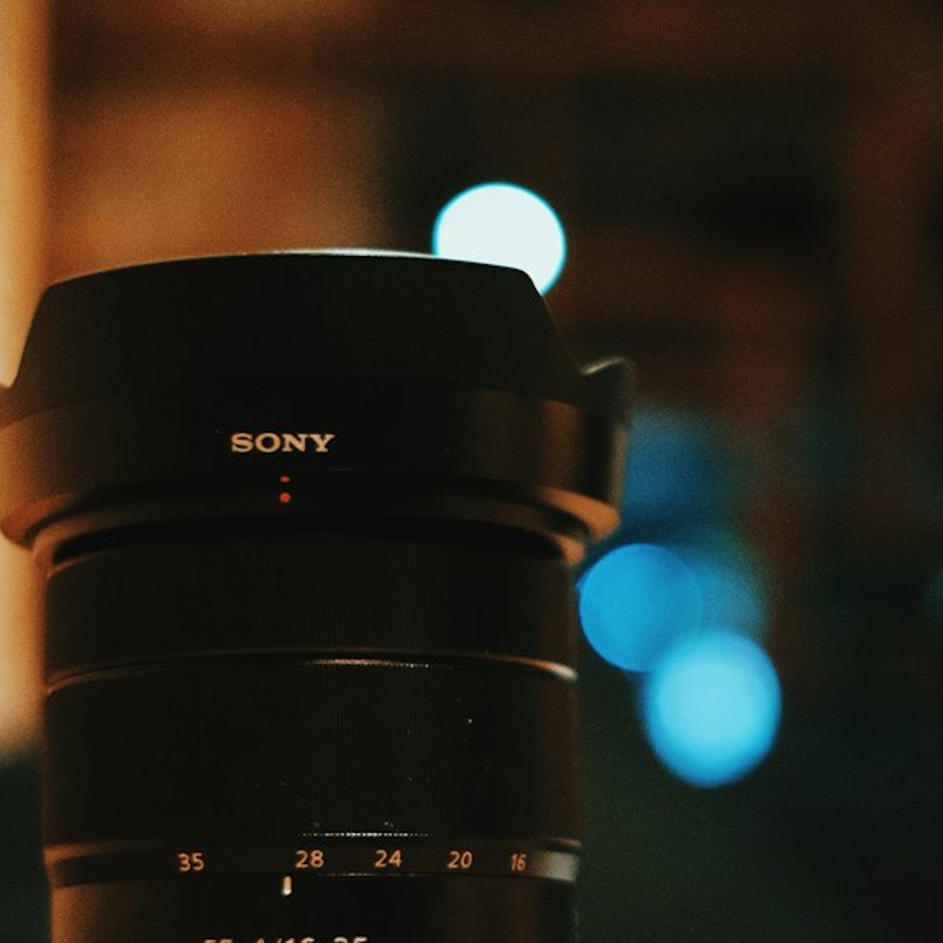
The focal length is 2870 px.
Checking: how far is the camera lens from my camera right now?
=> 37.8 centimetres
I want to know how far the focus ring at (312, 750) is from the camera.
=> 37.8 centimetres
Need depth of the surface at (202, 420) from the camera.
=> 37.7 centimetres
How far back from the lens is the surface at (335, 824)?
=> 37.6 centimetres
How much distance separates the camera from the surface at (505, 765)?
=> 38.9 centimetres
